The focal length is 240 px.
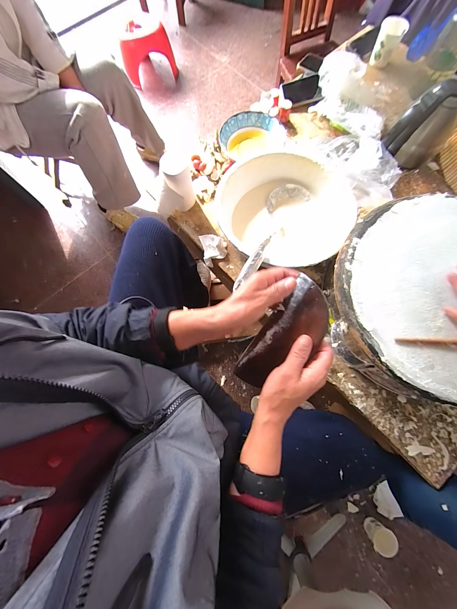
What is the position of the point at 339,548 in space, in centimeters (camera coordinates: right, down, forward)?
(36.2, 79.8, 78.8)

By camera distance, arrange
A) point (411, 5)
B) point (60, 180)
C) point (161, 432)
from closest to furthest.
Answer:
point (161, 432) < point (411, 5) < point (60, 180)

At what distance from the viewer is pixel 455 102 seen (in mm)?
524

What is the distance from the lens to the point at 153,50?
1.300 m

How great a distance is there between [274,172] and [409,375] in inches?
19.95

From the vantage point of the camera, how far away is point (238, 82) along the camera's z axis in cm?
136.8

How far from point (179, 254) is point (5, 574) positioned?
531mm

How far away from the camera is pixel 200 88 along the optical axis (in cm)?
142.2

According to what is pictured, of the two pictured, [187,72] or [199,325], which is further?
[187,72]

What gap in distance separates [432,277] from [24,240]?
5.268 feet

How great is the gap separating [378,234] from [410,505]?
1.756 feet

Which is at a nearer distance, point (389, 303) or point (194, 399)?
point (194, 399)

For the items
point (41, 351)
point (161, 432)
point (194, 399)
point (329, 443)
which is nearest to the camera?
point (41, 351)

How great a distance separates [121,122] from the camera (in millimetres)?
984

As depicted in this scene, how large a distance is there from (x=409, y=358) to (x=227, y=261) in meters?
0.399

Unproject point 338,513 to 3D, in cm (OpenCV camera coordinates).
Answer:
(37.1, 70.2, 81.0)

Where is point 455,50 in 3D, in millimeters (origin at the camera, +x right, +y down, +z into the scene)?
(588, -656, 622)

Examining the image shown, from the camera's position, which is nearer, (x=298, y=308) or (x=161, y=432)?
(x=161, y=432)

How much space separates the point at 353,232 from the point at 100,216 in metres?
1.118

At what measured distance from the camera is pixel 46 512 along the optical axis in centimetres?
15.0

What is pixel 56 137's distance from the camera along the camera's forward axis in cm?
76.3

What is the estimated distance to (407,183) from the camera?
0.617 metres

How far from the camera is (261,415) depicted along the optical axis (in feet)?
0.969
